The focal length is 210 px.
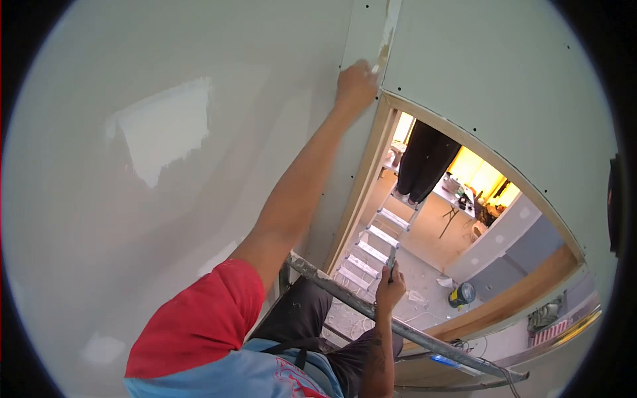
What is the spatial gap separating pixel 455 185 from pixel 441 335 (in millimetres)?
1964

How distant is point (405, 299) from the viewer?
1770 mm

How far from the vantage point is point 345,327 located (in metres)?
1.64

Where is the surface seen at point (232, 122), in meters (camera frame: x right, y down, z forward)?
(-0.117, -0.123, 0.268)

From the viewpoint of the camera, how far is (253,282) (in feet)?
0.73

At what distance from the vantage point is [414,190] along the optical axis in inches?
50.90

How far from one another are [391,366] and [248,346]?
0.36 metres

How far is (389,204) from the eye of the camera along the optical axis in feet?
7.47

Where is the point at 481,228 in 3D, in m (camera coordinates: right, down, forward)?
(2.047, 0.271, 1.813)

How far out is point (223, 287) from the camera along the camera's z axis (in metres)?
0.19

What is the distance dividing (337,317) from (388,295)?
1.47 metres

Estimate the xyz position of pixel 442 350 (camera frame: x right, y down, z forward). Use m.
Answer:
(0.379, 0.418, 0.386)

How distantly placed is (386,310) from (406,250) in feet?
6.74

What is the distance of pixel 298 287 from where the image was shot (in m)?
0.66

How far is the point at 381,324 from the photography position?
1.366 ft

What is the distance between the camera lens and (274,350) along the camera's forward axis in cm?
41.9

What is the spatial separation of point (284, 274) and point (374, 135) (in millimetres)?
524
